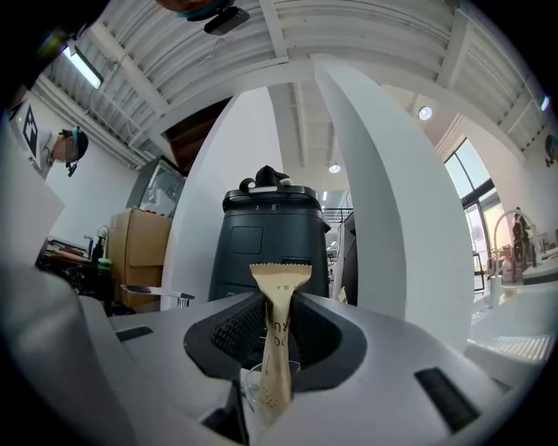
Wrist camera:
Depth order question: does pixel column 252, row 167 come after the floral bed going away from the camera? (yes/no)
Not in this picture
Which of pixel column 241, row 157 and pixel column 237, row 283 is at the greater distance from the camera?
Pixel column 241, row 157
